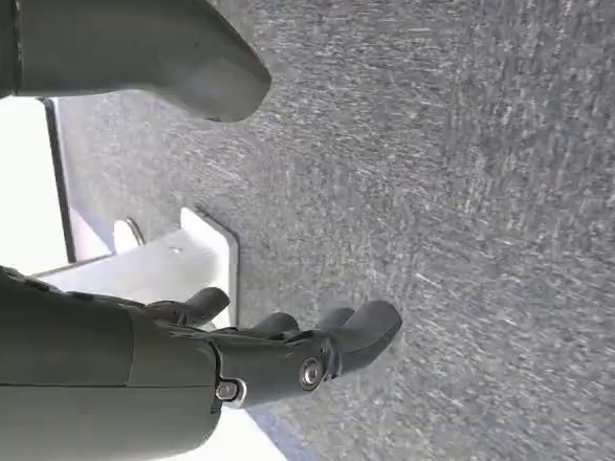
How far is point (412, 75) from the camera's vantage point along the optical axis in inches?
26.05

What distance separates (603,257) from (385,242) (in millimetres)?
317

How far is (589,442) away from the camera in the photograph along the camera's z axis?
60.3 centimetres

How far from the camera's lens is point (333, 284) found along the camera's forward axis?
0.913 meters

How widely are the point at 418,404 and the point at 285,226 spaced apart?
43.5 centimetres

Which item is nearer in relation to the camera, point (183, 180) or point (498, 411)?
point (498, 411)

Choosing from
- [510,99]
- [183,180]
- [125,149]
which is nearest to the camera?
[510,99]

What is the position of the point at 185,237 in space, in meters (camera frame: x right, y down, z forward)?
(-0.341, 0.019, 1.243)

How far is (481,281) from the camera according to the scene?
0.662 metres

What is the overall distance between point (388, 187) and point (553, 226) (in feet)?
0.821

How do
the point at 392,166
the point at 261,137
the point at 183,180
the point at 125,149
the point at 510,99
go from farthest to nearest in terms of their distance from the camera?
1. the point at 125,149
2. the point at 183,180
3. the point at 261,137
4. the point at 392,166
5. the point at 510,99

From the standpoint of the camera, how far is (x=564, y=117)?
53.1cm

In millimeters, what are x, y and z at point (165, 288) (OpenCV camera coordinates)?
(-355, 144, 1098)

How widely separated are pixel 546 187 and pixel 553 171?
0.066ft

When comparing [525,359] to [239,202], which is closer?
[525,359]

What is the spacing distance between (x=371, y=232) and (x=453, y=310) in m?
0.186

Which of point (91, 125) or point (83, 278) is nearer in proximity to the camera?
point (83, 278)

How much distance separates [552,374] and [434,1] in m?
0.513

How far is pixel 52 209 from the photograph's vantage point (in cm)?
245.2

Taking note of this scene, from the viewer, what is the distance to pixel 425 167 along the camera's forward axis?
2.241ft

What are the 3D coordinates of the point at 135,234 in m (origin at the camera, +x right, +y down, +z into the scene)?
(-0.662, 0.014, 1.693)

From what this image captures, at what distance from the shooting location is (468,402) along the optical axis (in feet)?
2.398

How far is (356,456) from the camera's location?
1.002 metres
